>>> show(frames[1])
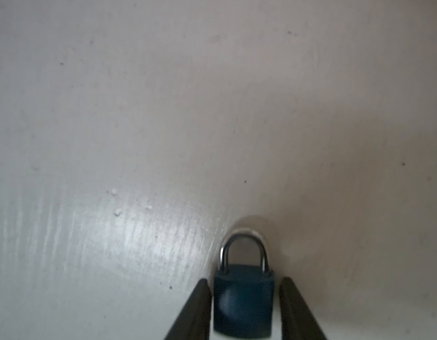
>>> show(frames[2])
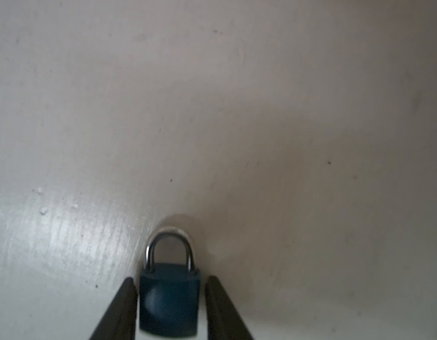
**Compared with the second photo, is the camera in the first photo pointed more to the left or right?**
left

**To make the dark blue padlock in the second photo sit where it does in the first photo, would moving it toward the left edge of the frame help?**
no

